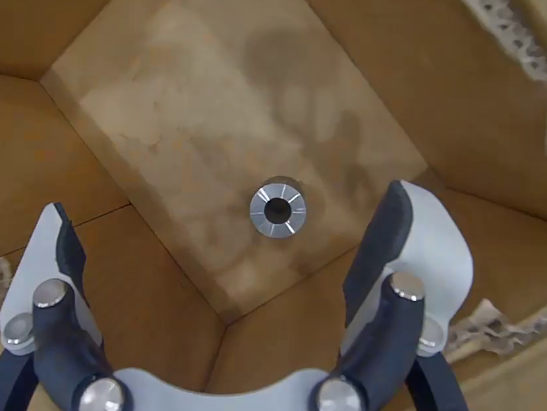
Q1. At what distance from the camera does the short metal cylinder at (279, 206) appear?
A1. The camera is 0.220 m from the short metal cylinder at (279, 206).

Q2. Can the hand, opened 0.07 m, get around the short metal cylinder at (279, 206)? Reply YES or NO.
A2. YES.

